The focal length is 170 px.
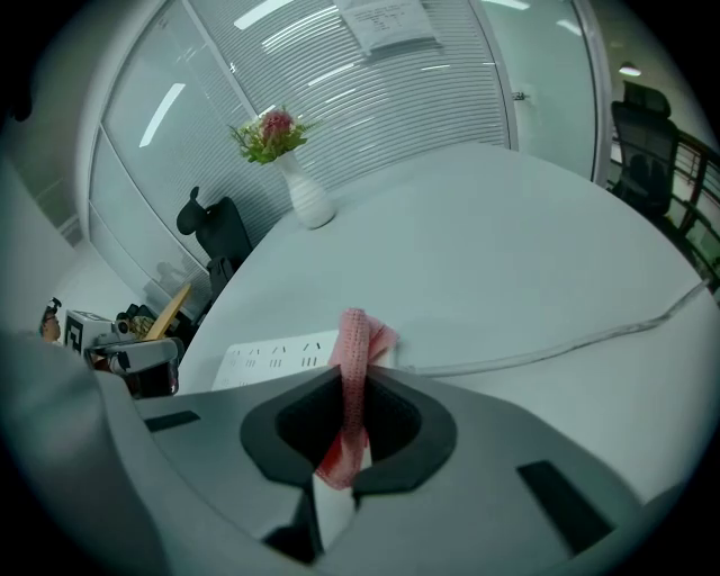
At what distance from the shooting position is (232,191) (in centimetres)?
80.1

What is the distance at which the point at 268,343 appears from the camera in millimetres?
175

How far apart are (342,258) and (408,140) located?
742mm

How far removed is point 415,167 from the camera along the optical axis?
1.729 ft

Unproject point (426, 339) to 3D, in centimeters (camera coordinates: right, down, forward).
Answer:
(6.5, 5.2, 14.3)

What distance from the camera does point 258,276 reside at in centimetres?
40.9

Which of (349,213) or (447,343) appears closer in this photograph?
(447,343)

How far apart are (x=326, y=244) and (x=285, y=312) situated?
16.9cm

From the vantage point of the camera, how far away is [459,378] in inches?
4.48

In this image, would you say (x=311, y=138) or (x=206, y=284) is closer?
(x=311, y=138)

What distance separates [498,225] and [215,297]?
1.28 metres

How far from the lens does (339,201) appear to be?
0.56 m

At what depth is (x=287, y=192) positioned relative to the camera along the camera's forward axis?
0.82 metres

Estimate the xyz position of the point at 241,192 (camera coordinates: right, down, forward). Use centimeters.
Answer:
(-66.5, -51.7, 81.1)

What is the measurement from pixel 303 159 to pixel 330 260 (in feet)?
2.35

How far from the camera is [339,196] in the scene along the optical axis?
0.63 meters

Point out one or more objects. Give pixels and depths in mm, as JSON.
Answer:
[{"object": "strip", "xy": [277, 357], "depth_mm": 156}, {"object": "vase", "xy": [306, 197], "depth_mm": 392}]

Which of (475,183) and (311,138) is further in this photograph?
(311,138)
